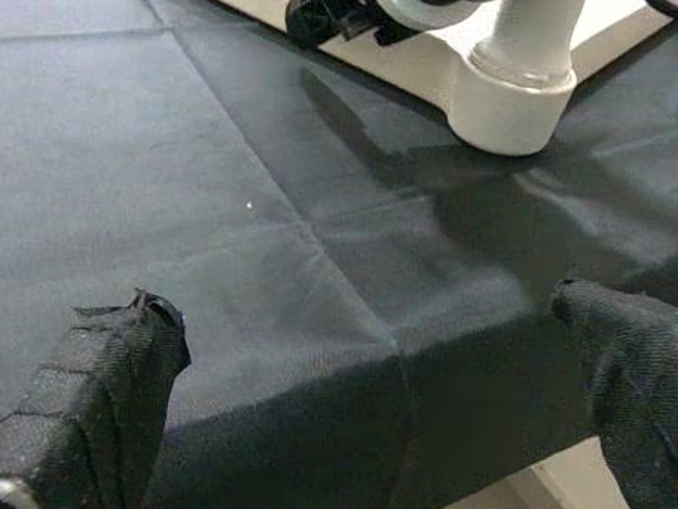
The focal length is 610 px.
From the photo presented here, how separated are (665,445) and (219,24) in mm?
415

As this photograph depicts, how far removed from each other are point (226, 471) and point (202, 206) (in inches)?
4.86

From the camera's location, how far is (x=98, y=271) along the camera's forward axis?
0.241m

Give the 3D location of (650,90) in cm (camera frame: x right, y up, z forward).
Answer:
(22.2, 11.7, 42.9)

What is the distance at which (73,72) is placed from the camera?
1.159ft

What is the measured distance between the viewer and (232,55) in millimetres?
393

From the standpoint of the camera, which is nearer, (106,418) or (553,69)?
(106,418)

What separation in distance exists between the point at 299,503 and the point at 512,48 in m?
0.243

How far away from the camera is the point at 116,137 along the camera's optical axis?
1.022ft

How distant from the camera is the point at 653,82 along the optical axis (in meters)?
0.438

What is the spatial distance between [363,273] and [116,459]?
0.192m

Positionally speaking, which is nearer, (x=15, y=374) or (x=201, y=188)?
(x=15, y=374)

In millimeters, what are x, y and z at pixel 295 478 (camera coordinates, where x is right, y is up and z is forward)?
(-16, -84, 227)

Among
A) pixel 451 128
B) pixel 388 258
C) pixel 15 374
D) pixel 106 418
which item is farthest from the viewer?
pixel 451 128

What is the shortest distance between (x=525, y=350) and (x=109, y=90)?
265 mm

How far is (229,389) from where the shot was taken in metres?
0.212

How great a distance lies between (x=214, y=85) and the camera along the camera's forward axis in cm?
36.4

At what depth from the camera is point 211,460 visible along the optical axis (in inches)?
8.09

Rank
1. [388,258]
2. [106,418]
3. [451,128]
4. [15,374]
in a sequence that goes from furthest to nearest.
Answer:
[451,128] → [388,258] → [15,374] → [106,418]

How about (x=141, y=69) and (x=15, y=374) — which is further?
(x=141, y=69)

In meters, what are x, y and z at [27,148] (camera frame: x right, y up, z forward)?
(-0.153, 0.052, 0.294)

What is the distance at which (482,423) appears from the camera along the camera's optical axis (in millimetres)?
272

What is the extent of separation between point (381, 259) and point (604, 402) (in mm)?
181
